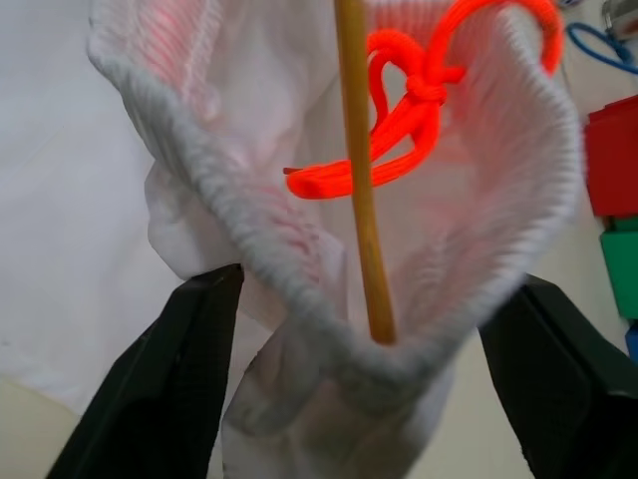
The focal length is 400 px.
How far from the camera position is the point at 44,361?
5.89 inches

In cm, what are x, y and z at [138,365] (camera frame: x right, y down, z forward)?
(-2.8, 2.0, 6.1)

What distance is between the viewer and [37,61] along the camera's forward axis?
6.13 inches

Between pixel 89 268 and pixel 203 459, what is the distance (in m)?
0.118

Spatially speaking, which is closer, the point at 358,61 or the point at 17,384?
the point at 358,61

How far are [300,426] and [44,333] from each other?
0.415ft

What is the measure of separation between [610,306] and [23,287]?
542 millimetres

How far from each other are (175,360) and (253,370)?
4.1cm

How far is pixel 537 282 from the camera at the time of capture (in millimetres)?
76

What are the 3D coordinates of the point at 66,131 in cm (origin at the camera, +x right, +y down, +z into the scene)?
(-10.3, -4.5, 15.8)

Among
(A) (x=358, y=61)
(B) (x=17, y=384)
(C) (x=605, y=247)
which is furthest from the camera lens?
(C) (x=605, y=247)

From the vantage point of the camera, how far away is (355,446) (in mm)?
71

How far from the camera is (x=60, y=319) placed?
0.503 ft

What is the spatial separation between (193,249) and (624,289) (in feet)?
1.682

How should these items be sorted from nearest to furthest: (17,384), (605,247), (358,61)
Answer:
(358,61), (17,384), (605,247)

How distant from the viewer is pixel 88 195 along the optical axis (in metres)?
0.161

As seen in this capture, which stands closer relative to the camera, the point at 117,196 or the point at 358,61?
the point at 358,61

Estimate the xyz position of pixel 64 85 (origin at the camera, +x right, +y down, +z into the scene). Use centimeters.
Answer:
(-10.5, -6.4, 16.0)

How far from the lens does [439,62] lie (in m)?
0.089

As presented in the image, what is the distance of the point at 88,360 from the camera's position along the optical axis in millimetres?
157

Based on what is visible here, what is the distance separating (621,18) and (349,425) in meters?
0.660

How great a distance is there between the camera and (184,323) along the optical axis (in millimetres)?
67

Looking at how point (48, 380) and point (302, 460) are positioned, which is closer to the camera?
point (302, 460)
